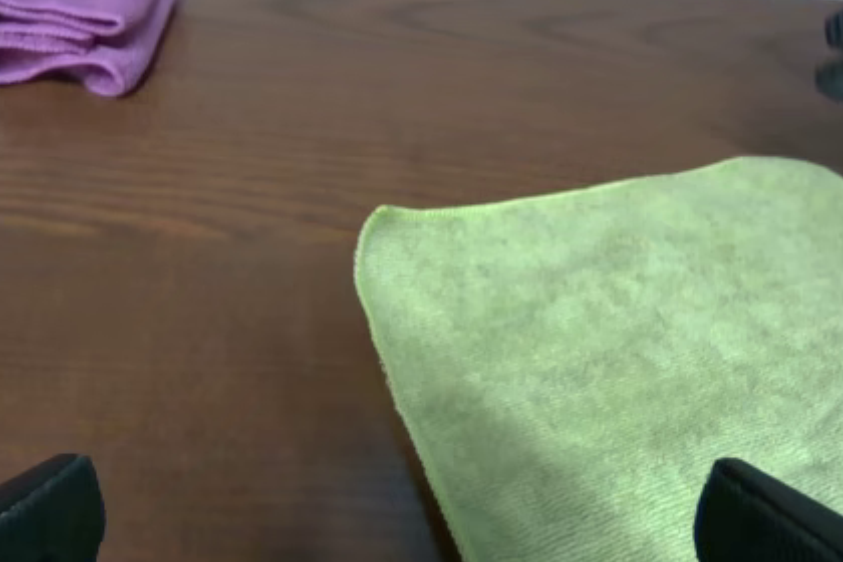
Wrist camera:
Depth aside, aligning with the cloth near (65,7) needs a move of 186 millimeters left and 41 millimeters up.
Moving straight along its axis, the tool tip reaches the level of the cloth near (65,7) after 321 millimeters.
